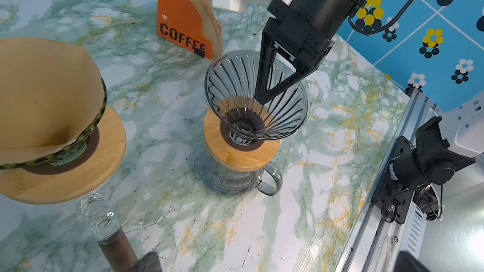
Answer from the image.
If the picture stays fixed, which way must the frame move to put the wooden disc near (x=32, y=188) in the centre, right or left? Left.
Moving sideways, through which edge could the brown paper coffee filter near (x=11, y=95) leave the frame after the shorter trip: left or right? Left.
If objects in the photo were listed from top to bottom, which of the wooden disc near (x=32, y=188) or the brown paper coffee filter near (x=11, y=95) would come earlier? The brown paper coffee filter.
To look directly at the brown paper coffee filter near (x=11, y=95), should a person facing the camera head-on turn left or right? Right.
